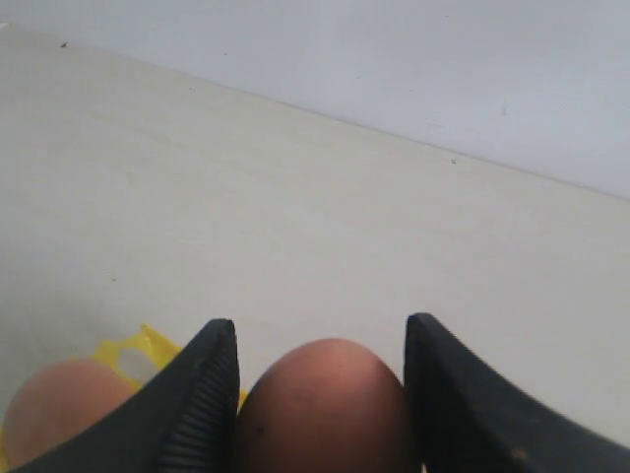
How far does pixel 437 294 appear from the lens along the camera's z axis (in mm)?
279

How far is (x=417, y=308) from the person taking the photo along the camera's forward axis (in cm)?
27.1

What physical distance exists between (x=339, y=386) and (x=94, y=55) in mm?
540

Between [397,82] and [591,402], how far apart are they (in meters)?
0.248

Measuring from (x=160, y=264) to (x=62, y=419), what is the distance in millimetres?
151

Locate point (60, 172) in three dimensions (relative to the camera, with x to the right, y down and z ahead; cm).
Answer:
(-19.4, -3.4, 37.6)

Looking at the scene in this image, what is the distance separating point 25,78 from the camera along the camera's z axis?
0.495m

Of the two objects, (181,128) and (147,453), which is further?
(181,128)

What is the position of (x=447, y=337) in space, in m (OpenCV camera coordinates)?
(0.028, 0.025, 0.103)

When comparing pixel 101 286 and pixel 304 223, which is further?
pixel 304 223

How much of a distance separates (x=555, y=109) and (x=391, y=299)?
0.569ft

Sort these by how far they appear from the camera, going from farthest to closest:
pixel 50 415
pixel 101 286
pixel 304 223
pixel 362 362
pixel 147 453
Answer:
1. pixel 304 223
2. pixel 101 286
3. pixel 50 415
4. pixel 362 362
5. pixel 147 453

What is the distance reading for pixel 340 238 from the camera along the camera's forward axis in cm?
31.5

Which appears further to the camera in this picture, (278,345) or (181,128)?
(181,128)

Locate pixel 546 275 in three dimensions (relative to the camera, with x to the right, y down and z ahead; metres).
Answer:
(0.137, 0.034, 0.288)

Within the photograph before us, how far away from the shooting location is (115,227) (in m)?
0.328

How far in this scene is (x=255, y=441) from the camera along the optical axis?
8.8 cm

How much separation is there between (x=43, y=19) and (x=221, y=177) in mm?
371

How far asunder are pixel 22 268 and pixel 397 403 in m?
0.285

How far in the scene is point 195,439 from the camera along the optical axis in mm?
84

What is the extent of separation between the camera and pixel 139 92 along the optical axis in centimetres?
46.7

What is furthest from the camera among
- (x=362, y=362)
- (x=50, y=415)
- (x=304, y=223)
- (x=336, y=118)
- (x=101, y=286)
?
(x=336, y=118)

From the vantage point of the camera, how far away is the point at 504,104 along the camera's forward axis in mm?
342
